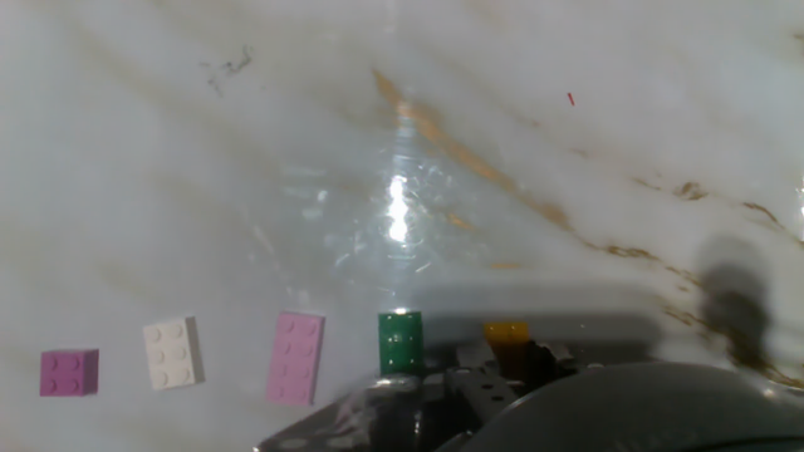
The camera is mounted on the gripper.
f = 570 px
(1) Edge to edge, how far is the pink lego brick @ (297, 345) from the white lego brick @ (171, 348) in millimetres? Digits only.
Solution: 25
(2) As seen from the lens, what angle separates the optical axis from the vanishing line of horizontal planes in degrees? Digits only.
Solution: 85
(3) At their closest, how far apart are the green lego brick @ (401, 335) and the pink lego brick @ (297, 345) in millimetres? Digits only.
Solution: 20
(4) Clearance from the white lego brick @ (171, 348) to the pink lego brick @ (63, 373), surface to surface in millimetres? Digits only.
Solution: 21
